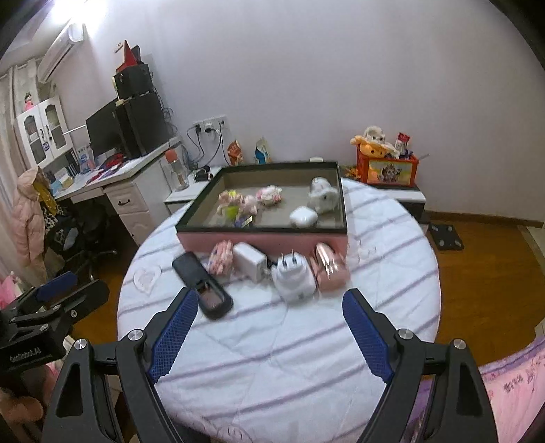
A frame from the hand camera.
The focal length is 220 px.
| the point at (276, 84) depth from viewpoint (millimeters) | 1033 |
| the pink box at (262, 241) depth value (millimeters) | 314 |
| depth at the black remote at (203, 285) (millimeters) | 289 |
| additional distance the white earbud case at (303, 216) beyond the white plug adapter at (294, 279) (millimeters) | 116 |
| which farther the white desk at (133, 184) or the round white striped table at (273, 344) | white desk |
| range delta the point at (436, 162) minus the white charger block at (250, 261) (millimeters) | 789 |
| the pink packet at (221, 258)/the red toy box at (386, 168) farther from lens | red toy box |
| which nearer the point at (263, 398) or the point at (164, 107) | point at (263, 398) |
